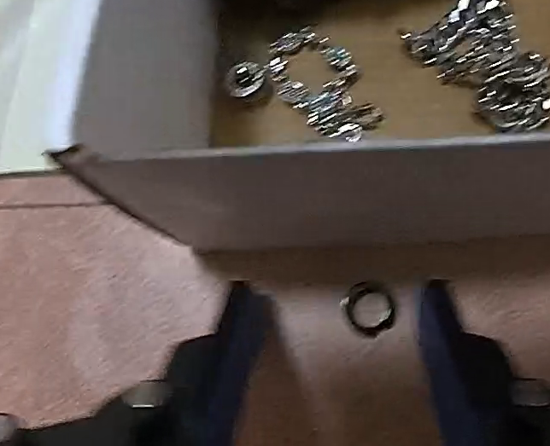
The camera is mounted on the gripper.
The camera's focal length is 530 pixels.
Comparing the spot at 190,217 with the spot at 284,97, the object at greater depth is the spot at 284,97.
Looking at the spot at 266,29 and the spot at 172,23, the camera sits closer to the spot at 172,23.
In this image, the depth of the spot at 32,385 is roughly 0.14m.
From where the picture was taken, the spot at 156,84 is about 0.11m away.
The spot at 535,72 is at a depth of 0.13m.
